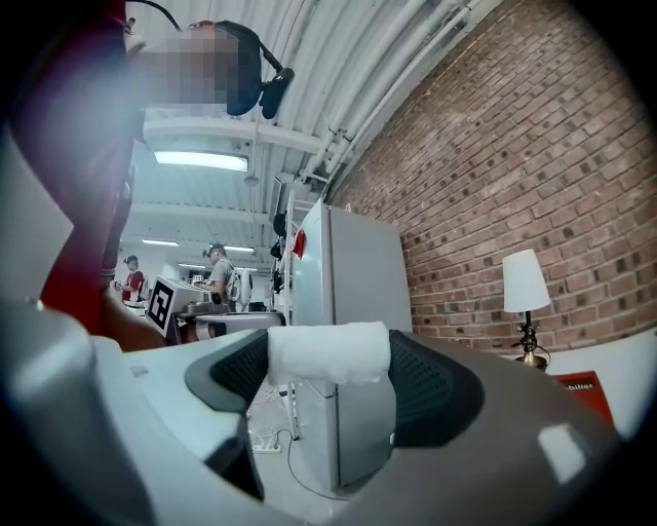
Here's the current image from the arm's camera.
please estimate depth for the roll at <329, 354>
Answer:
about 2.9 inches
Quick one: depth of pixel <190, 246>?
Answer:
about 157.5 inches
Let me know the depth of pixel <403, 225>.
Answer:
about 38.1 inches
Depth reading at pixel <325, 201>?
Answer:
about 91.2 inches
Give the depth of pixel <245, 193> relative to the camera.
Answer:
about 98.5 inches
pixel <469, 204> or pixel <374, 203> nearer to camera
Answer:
pixel <469, 204>
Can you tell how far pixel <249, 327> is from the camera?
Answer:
about 5.7 inches
